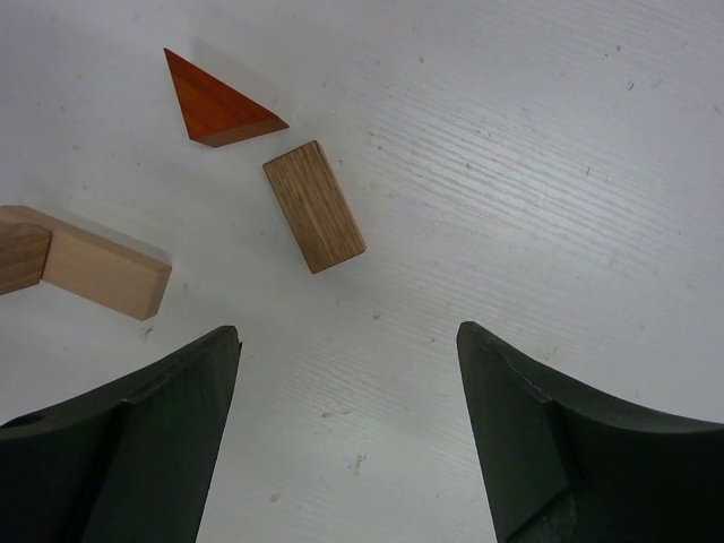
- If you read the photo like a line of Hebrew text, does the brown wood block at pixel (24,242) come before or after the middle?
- after
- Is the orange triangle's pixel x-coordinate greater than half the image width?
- no
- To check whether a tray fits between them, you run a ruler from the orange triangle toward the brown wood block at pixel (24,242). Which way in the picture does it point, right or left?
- left
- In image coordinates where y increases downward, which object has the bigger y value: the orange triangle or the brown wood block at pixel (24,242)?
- the brown wood block
